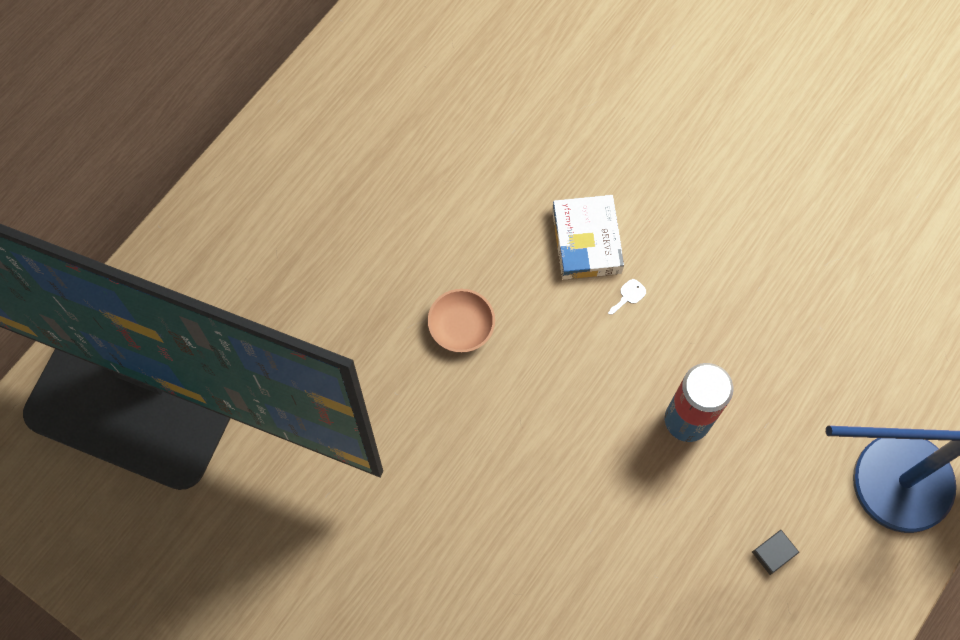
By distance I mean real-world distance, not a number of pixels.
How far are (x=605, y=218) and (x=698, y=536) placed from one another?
382 mm

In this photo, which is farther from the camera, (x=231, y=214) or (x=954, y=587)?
(x=954, y=587)

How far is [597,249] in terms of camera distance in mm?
1477

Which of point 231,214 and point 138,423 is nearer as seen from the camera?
point 138,423

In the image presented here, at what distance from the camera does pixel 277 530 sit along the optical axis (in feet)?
4.559

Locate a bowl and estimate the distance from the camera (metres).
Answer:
(461, 320), 1.470 metres

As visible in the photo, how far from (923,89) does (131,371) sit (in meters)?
1.014

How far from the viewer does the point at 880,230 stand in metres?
1.518

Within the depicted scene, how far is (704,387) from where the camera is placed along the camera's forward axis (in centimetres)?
131.0

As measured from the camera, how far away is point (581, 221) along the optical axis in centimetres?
148.9

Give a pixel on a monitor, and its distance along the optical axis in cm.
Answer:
[171, 362], 119.5 cm

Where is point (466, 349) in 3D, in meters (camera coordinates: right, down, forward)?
(-0.015, 0.034, 1.442)

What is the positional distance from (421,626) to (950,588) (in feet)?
3.470

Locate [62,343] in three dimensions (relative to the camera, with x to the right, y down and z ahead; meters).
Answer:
(-0.435, 0.024, 1.320)

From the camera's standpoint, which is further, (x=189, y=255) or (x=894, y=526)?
(x=189, y=255)

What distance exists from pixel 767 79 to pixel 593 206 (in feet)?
0.969

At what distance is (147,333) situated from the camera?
1.122 meters

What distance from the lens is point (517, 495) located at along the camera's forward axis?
55.33 inches

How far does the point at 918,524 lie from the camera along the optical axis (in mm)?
1385
